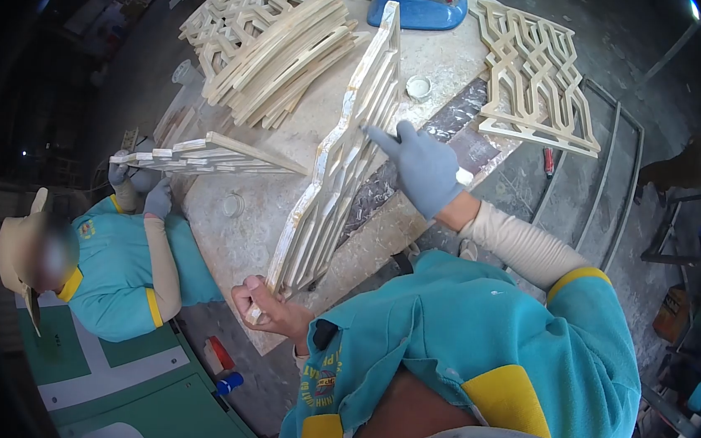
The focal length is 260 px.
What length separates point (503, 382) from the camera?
0.389 ft

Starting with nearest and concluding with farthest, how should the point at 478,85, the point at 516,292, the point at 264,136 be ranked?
the point at 516,292 < the point at 478,85 < the point at 264,136

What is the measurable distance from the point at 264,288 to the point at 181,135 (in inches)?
33.04

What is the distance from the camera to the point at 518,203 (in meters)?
1.18

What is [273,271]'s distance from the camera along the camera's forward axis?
0.944ft

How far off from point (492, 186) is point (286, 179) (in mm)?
1127

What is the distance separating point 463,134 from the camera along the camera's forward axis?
50.9 centimetres

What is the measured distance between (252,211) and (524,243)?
2.076 feet

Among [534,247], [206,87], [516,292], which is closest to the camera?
[516,292]

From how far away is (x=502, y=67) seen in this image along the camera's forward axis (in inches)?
17.64

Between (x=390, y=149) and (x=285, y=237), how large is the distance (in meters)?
0.17

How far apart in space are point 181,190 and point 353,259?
65.0 centimetres

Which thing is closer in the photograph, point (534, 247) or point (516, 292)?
point (516, 292)

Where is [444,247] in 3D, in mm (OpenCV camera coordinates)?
(507, 154, 1304)

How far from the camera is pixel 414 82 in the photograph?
0.53m

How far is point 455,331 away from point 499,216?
171 millimetres

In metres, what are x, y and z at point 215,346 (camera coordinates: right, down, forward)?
(-1.091, 0.999, 1.637)

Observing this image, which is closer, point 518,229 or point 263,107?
point 518,229

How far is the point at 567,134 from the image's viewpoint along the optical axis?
401mm

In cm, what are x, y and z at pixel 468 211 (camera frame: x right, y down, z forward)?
(14.7, -1.0, 29.4)

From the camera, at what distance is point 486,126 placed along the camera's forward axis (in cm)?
46.4

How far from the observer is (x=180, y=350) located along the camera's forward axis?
1464mm

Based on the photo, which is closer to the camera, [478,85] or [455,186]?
[455,186]
